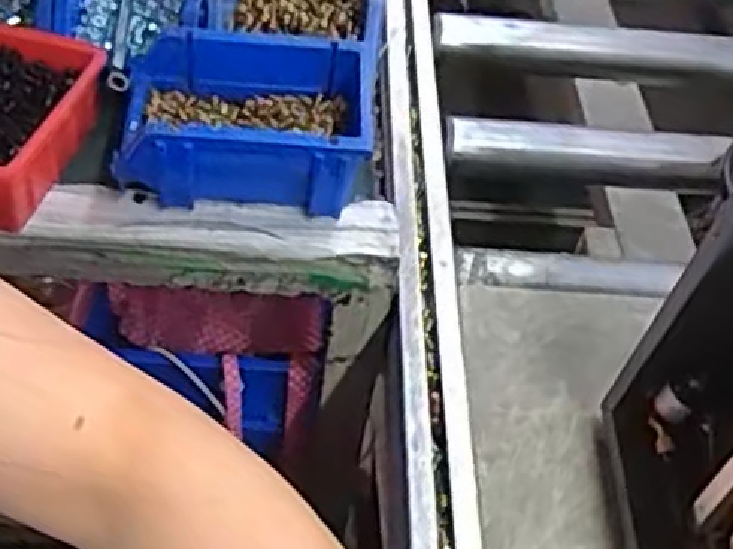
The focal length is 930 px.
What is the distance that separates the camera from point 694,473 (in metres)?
0.523

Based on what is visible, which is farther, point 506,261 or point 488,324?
point 506,261

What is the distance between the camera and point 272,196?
614 millimetres

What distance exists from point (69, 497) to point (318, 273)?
0.898 ft

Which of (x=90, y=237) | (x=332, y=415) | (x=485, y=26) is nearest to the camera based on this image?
(x=90, y=237)

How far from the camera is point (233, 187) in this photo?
2.018ft

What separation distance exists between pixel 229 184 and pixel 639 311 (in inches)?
11.42

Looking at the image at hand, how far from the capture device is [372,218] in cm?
61.4

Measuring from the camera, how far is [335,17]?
0.683 m

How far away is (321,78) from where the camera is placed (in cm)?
63.1

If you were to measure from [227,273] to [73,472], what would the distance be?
0.864 feet

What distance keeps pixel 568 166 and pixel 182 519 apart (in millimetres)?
522

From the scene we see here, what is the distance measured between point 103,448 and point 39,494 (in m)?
0.030

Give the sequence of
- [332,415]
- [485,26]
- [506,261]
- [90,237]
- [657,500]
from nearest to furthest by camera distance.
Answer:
1. [657,500]
2. [90,237]
3. [506,261]
4. [332,415]
5. [485,26]

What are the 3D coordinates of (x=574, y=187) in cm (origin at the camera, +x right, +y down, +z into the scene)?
(23.2, -9.8, 104.7)

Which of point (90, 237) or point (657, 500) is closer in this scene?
point (657, 500)

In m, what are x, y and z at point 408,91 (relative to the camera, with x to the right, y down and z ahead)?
(0.035, -0.153, 0.776)

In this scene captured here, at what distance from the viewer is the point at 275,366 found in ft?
2.443

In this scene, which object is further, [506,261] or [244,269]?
[506,261]

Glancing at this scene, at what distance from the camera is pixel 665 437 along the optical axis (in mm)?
530

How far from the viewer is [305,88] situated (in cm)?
63.4

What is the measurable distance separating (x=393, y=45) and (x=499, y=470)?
42.1 cm

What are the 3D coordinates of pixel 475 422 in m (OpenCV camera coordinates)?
(0.064, 0.087, 0.553)
